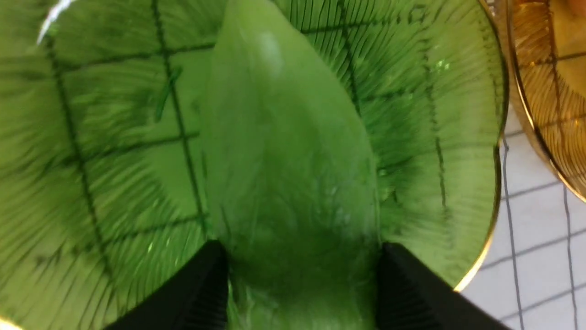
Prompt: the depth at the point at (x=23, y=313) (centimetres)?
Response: 15.7 centimetres

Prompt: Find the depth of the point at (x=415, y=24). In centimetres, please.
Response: 22.1 centimetres

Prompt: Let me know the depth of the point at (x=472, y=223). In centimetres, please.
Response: 21.8 centimetres

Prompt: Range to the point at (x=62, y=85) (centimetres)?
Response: 17.8 centimetres

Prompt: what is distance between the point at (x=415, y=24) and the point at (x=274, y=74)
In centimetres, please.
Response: 16.0 centimetres

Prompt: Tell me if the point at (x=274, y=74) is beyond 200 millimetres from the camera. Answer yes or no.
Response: no

